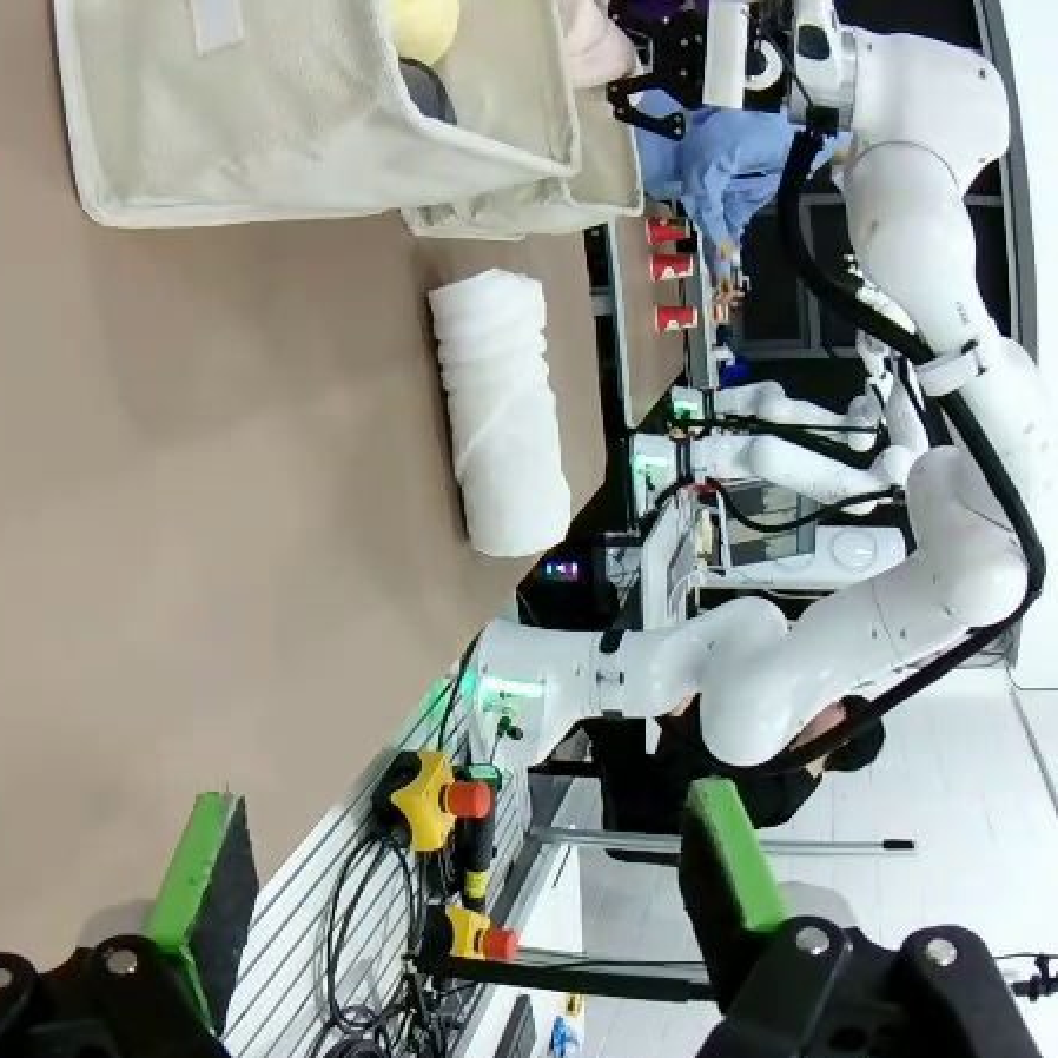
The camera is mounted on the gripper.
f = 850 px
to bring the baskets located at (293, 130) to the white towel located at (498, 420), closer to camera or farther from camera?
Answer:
Farther
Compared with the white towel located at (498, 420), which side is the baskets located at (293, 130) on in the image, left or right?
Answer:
Left
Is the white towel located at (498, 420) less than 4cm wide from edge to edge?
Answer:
No
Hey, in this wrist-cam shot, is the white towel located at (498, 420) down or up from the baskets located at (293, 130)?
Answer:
Down
